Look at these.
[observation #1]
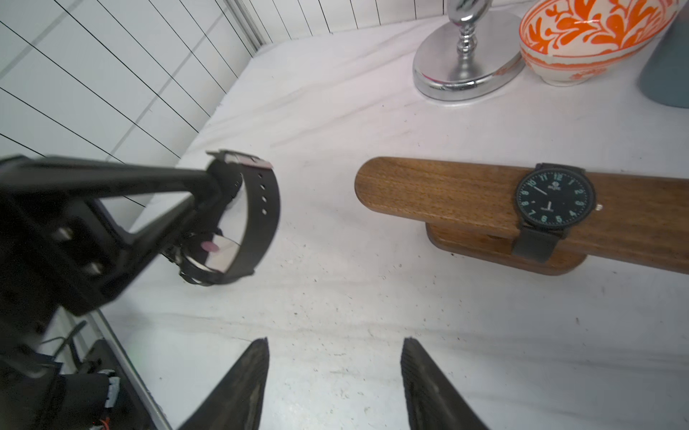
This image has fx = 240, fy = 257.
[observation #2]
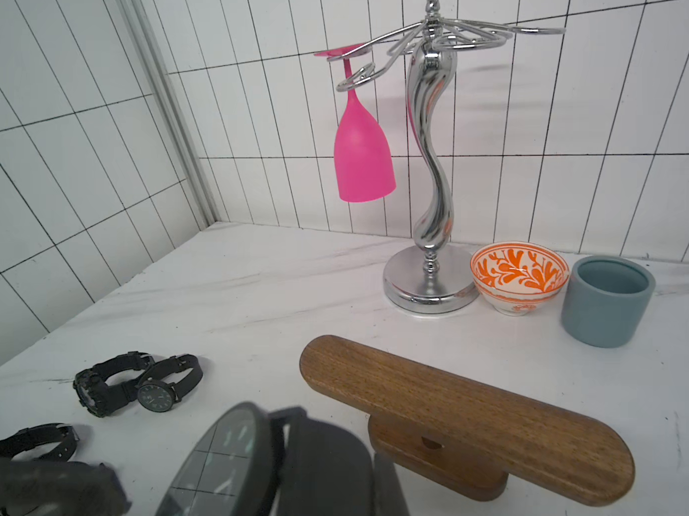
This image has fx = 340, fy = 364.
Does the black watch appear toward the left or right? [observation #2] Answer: Left
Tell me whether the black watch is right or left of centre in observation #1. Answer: Right
